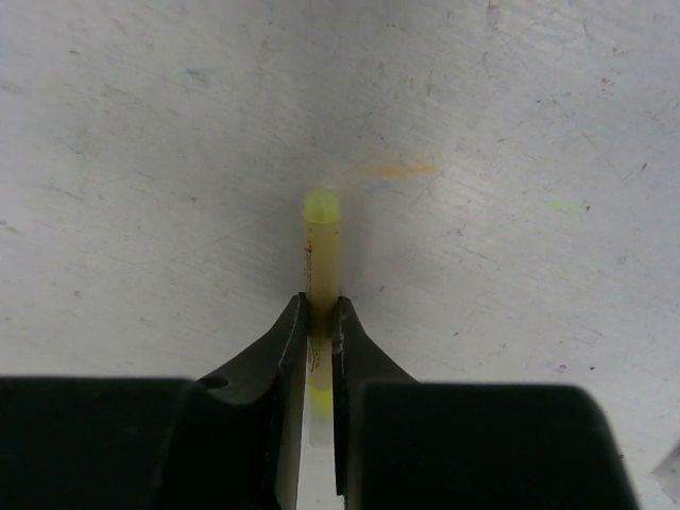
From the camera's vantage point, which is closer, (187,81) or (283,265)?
(187,81)

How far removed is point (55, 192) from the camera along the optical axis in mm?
140

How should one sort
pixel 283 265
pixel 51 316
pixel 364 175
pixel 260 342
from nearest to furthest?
pixel 260 342 < pixel 364 175 < pixel 283 265 < pixel 51 316

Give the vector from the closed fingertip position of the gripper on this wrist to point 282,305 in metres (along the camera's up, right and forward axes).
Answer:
(0.000, -0.016, 0.008)

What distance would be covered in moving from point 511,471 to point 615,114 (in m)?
0.114

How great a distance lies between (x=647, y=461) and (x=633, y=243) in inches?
4.76

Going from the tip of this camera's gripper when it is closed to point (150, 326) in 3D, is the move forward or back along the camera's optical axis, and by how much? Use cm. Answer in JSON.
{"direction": "forward", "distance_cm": 2.2}

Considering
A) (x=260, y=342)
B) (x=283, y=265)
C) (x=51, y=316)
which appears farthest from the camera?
(x=51, y=316)

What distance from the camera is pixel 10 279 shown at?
0.540 feet

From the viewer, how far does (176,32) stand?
4.31 inches

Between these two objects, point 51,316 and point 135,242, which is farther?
point 51,316

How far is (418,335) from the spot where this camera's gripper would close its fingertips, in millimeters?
39

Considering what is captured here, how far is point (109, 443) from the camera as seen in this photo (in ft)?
0.103

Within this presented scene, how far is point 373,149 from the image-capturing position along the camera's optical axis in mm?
122

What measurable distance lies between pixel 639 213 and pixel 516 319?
0.169ft

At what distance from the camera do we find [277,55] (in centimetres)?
11.0

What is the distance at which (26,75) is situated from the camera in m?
0.120

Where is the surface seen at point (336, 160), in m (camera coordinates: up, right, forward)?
(0.030, -0.001, 0.125)

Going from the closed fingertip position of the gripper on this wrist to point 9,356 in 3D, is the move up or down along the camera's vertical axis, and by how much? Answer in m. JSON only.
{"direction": "down", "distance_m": 0.028}

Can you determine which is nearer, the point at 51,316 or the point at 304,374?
the point at 304,374

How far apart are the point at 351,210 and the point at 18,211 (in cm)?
11.8

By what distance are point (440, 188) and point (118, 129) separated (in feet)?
0.327

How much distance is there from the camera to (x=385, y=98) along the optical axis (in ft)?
0.373

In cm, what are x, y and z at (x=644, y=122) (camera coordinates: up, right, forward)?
(3.7, 8.2, 11.0)

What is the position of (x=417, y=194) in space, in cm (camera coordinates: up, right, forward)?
(2.0, 2.4, 12.8)

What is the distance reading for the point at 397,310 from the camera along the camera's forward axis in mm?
154

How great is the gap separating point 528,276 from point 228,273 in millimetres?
105
